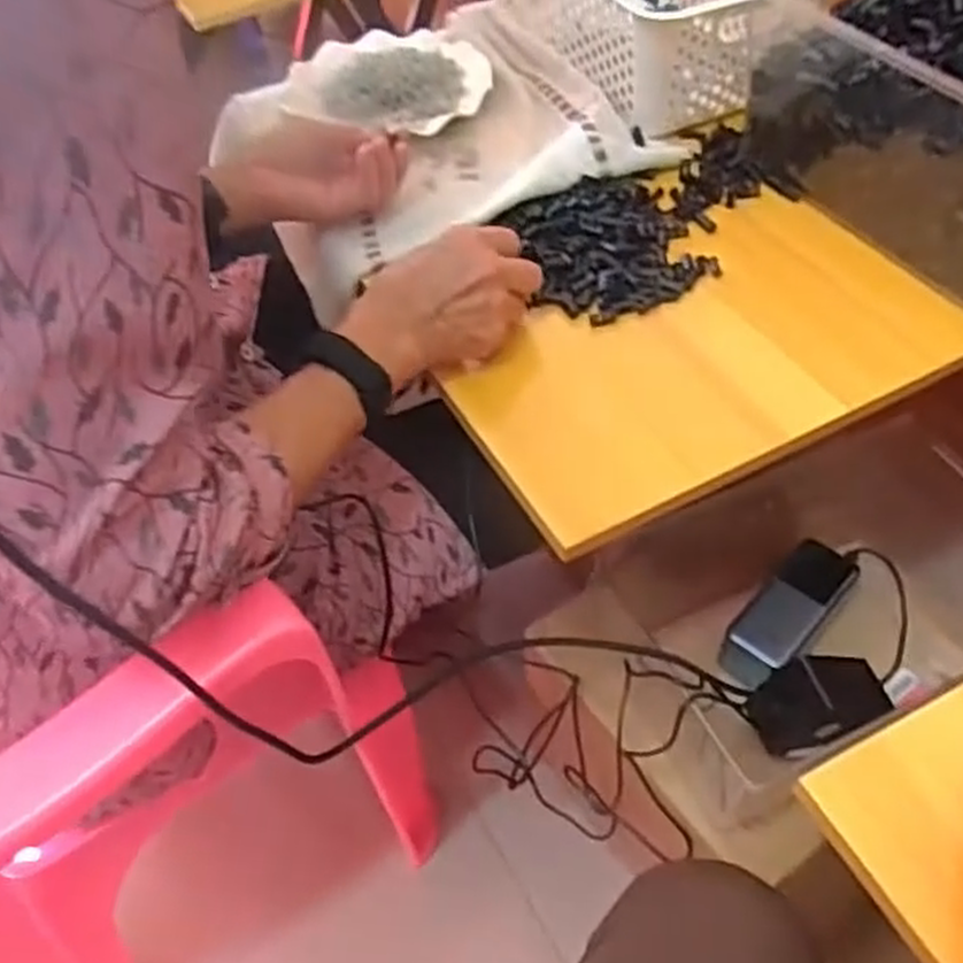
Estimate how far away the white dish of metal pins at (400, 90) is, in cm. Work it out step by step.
Edge pixels: (290, 71), (492, 89)
Actual size ≈ 18.6 cm
Size in the image = √((492 − 290)² + (89 − 71)²) = 203 px
Focal length ≈ 910 px
Distance = focal length × actual size ÷ size in the image = 910 × 18.6 ÷ 203 = 83.4 cm
